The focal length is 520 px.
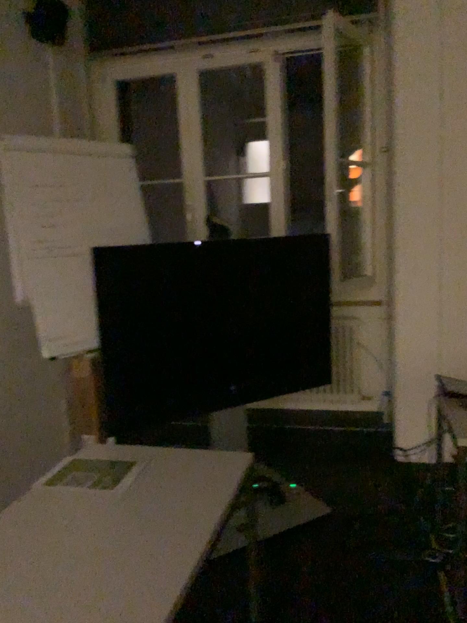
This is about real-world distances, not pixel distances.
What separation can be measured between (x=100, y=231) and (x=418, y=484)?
218 cm

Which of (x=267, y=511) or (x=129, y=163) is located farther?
(x=129, y=163)

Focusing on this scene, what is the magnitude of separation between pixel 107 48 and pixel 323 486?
10.5 feet

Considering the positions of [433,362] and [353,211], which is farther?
[353,211]

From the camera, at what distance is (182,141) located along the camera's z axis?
3705mm

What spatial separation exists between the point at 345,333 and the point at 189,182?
1523 mm

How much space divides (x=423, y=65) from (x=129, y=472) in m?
2.57

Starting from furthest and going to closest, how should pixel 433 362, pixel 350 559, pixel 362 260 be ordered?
pixel 362 260
pixel 433 362
pixel 350 559

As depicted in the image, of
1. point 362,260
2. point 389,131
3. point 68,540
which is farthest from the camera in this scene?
point 362,260

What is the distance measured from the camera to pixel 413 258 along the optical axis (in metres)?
2.98

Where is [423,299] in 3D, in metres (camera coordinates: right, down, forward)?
(1.09, -0.03, 2.98)

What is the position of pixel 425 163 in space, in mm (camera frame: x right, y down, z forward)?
(1058, -775, 2859)

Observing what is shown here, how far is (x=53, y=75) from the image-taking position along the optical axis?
10.5 feet

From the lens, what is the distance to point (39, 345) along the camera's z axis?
2795 mm

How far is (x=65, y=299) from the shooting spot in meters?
2.55

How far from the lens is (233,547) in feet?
7.66

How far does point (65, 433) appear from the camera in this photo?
3242 mm

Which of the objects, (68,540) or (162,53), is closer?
(68,540)

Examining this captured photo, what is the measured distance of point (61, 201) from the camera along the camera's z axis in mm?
2590

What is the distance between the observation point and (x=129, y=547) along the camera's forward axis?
122cm

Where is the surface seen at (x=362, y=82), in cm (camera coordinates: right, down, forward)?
(85, -144, 340)

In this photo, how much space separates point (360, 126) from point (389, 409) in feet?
6.27

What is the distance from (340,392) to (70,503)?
251cm
